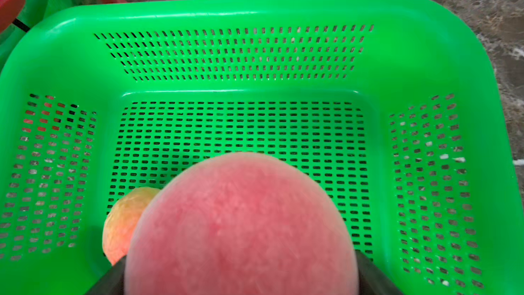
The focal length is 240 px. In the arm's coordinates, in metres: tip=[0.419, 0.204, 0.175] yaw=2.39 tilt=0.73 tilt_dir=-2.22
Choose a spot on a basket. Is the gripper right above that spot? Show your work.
Basket: pixel (351, 84)
Spot straight below the gripper: (244, 265)
Error right in the image ≈ 0.101 m
Error up in the image ≈ 0.135 m
Image right, in the arm's axes = (cos(yaw), sin(yaw)) = (cos(2.39), sin(2.39)) = (-0.731, 0.683)
Image up, in the arm's axes = (-sin(yaw), cos(yaw)) = (-0.683, -0.731)
Move = error right · image right + error up · image up = 0.101 · (-0.731, 0.683) + 0.135 · (-0.683, -0.731) = (-0.166, -0.030) m
Target = tip + move = (0.419, 0.204) + (-0.166, -0.030) = (0.253, 0.174) m
Length of the move = √((-0.166)² + (-0.030)²) = 0.169 m
Lined up (within 0.02 m)? 0.169 ≥ 0.02, so no
